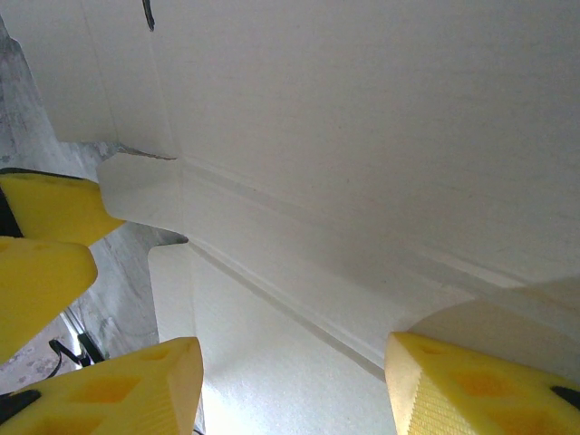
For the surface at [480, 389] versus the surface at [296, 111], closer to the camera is the surface at [480, 389].
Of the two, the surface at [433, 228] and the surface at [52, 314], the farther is the surface at [52, 314].
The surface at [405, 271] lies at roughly 3.4 in from the camera.
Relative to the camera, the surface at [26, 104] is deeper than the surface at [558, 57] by 12.8 in.
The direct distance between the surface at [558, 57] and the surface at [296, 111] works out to 2.4 in.
